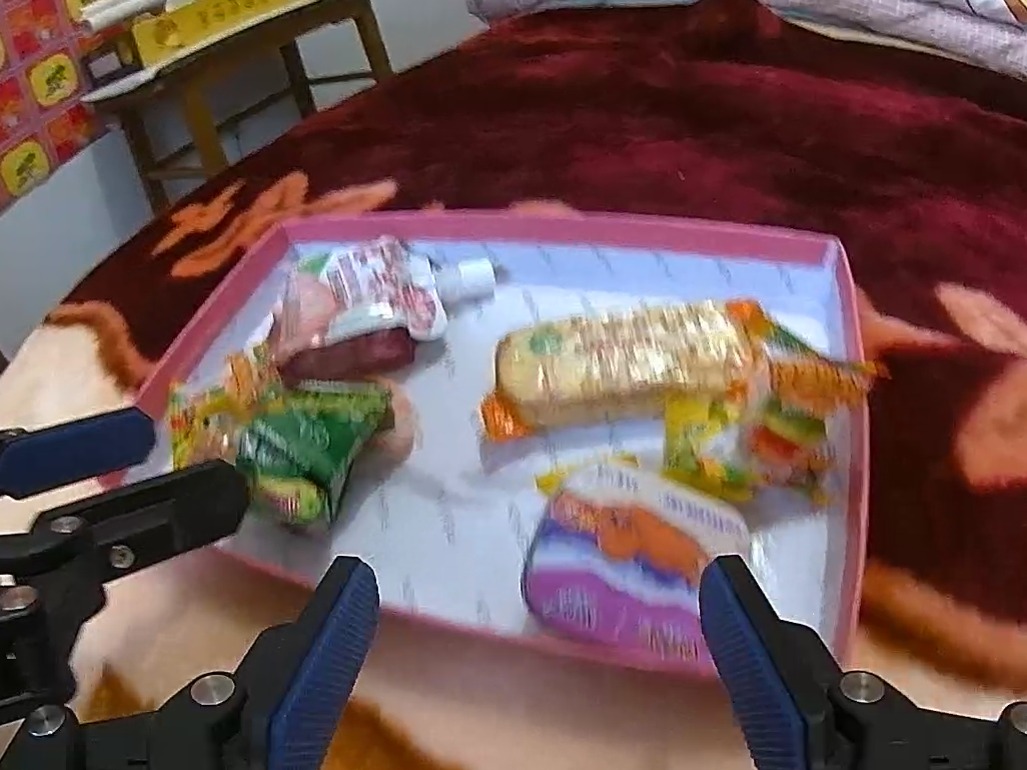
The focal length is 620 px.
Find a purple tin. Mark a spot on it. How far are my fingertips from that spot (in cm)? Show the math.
Where the fingertips would meet: pixel (548, 576), depth ≈ 12.9 cm
Purple tin: pixel (632, 566), depth ≈ 15.5 cm
Ahead = object depth - fingertip depth = 15.5 - 12.9 = 2.6 cm
Right of the fingertips ≈ 2.2 cm
Down from the fingertips ≈ 0.5 cm
Total distance = √(ahead² + right² + down²) = √(2.6² + 2.2² + 0.5²) = 3.4 cm
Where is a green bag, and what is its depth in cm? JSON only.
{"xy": [306, 451], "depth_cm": 19.9}
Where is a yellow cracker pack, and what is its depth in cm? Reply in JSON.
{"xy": [622, 365], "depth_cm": 21.0}
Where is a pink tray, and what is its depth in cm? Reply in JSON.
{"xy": [837, 456], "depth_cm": 18.2}
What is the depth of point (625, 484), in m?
0.161
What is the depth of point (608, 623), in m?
0.150
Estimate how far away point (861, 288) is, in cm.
26.2
